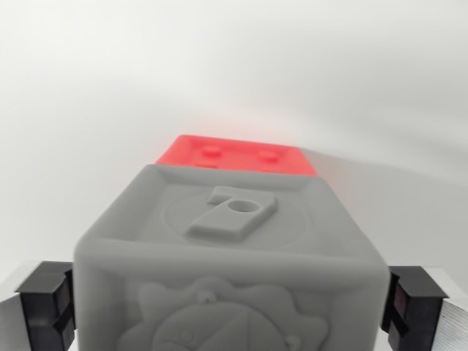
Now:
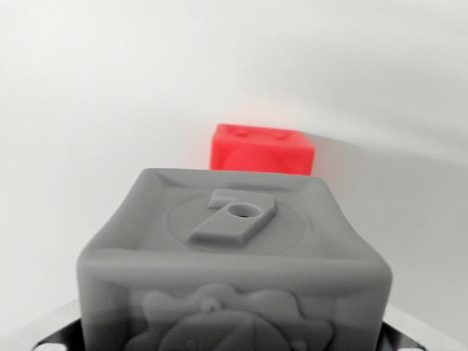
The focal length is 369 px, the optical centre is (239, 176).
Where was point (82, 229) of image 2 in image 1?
out of view
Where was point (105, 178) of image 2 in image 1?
[16, 211]
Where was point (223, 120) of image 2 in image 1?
[187, 130]
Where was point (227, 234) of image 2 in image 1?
moved
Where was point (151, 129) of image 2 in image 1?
[80, 141]
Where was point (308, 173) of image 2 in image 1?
hidden
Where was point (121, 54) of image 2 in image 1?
[31, 29]
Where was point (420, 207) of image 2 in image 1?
out of view
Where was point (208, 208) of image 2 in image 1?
moved
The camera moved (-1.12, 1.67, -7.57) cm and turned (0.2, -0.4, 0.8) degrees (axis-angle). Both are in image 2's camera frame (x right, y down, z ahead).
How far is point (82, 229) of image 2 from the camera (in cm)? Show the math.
In image 1: out of view, so can't triangulate
Estimated depth ≈ 25.6 cm
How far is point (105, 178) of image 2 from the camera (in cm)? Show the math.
In image 1: (16, 211)
Lens distortion: small
With the camera's turn undone = (16, 211) rotated by (-0.2, 0.4, -0.8) degrees = (20, 215)
Disparity in x = 20 - 105 = -85 px
Pixels from centre = 20 - 239 = -219 px
Depth = (focal length × move right - pixels from centre × move ahead) / disparity = (369 × (-1.12) - (-219) × (-7.57)) / (-85) = (-413.28 - 1657.83) / (-85) = -2071.11 / (-85) = 24.4 cm
